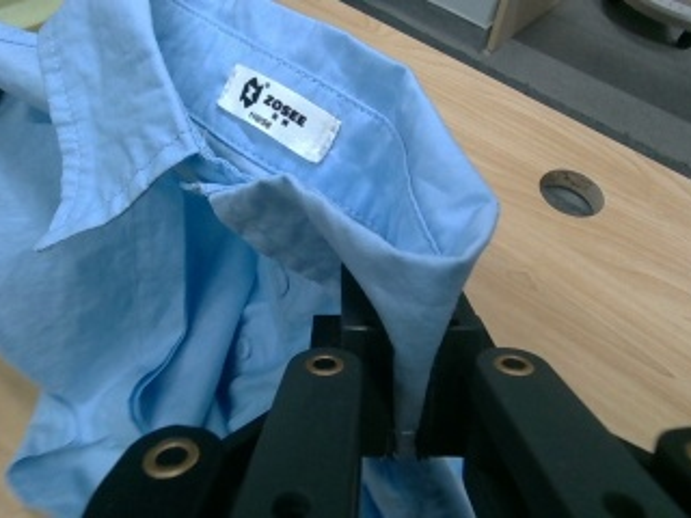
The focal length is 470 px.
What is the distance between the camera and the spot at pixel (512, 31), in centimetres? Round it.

158 centimetres.

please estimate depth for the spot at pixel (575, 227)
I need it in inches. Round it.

13 inches.

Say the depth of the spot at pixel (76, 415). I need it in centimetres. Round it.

22 centimetres.

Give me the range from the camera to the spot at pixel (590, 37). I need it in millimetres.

1622 millimetres.

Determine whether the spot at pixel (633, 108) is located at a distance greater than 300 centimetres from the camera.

No.

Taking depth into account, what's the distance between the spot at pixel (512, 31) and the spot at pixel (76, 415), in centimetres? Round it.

174 centimetres.

